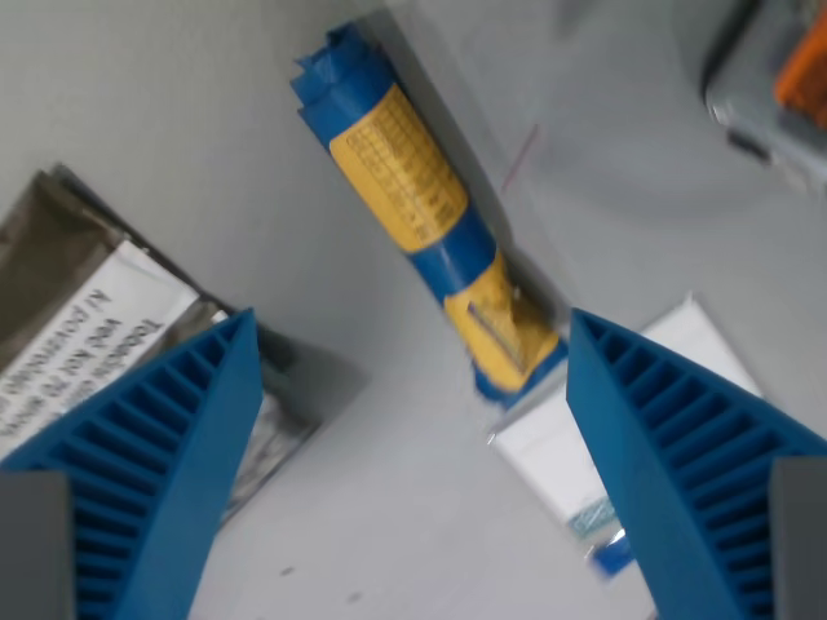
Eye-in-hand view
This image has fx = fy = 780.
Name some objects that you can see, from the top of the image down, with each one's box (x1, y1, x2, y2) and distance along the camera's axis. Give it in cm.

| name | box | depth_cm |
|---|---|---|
| blue and yellow tube | [292, 25, 567, 407] | 25.9 |
| brown package | [0, 168, 315, 517] | 30.8 |

